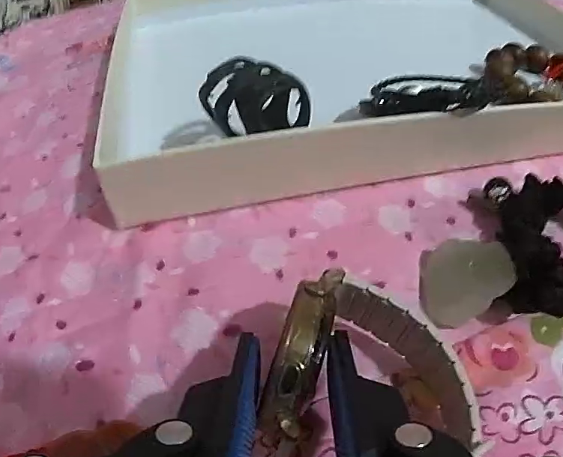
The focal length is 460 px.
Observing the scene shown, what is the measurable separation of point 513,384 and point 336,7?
325mm

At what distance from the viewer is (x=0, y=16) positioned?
1.821 feet

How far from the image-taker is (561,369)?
0.128 meters

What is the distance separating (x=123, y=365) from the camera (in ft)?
0.462

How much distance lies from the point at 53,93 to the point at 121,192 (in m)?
0.161

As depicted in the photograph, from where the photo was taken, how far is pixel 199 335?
5.85 inches

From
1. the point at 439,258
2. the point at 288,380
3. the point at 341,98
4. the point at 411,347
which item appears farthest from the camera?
the point at 341,98

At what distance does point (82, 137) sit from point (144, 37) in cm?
13.3

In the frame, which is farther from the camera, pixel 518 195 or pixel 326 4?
pixel 326 4

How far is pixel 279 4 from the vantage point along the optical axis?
353 mm

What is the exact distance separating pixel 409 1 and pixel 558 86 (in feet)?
0.593

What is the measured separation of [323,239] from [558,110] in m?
0.130

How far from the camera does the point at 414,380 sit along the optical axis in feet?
0.432

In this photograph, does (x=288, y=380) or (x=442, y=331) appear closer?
(x=288, y=380)

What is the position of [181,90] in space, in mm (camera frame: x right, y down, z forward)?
(-60, -82, 263)

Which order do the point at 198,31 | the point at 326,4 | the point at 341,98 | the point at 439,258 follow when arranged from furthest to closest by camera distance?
the point at 326,4, the point at 198,31, the point at 341,98, the point at 439,258

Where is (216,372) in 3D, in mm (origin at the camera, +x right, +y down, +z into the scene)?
(-20, 45, 139)

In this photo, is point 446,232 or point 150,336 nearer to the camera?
point 150,336

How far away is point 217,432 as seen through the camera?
0.270 feet

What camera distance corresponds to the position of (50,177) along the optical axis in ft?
0.698

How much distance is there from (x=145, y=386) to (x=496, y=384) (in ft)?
0.360

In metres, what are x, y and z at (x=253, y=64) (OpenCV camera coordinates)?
(-0.012, -0.069, 0.187)

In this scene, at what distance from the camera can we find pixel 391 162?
18.9cm
